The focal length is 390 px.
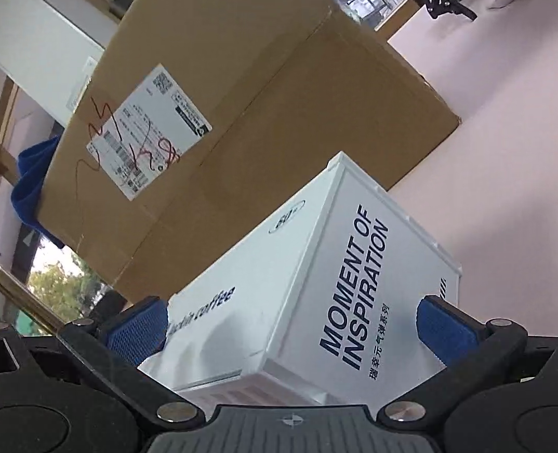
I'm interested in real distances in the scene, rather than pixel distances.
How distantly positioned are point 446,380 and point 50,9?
2.043 metres

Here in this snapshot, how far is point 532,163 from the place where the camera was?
0.188 m

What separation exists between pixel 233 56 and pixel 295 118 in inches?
2.81

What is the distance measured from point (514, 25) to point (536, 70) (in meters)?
0.126

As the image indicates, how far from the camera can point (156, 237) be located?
0.400m

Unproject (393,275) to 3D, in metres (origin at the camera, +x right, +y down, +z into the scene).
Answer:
(0.041, 0.018, 0.134)

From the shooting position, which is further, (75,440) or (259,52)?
(259,52)

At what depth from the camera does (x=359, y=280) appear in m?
0.124

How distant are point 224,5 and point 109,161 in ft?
0.631

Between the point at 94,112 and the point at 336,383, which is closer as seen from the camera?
the point at 336,383

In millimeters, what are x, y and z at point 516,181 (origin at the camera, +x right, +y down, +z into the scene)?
(137, -24, 192)

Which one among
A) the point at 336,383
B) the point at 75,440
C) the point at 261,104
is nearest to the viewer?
the point at 75,440

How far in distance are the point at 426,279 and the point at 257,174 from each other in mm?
220

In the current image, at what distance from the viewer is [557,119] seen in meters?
0.186

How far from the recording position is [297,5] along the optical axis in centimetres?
25.7

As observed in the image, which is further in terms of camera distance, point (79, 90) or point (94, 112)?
point (79, 90)

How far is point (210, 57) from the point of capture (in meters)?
0.290

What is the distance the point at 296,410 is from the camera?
60 mm

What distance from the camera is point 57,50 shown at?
1.505 m

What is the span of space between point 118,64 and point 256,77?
0.131 m

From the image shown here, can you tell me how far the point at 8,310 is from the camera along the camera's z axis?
3447 mm

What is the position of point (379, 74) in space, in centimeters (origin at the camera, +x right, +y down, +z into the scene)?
(7.7, -11.7, 27.6)

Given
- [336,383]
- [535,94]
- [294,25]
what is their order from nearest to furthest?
[336,383]
[535,94]
[294,25]
